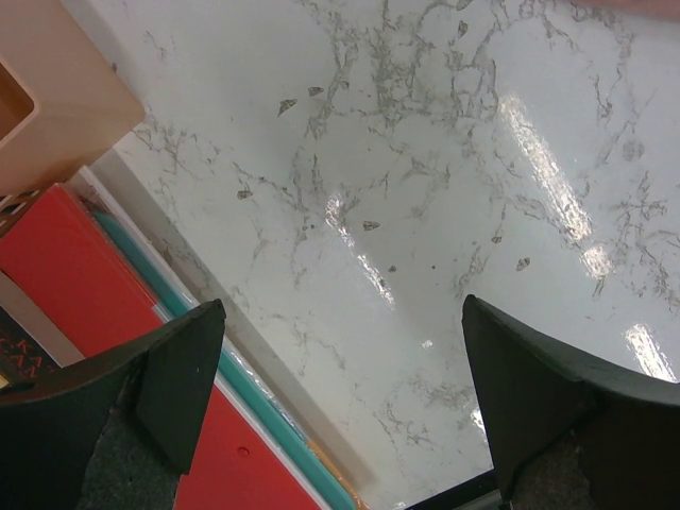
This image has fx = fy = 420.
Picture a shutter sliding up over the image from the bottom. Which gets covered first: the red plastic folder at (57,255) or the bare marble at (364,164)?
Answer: the red plastic folder
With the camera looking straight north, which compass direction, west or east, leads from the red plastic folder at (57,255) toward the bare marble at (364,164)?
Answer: east
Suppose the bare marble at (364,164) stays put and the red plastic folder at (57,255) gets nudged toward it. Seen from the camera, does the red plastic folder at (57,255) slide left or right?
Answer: right
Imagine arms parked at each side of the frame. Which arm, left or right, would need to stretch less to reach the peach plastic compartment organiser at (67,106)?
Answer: left
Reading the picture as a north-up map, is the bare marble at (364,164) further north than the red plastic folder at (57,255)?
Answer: yes
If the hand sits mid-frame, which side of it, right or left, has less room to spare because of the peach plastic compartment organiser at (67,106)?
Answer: left
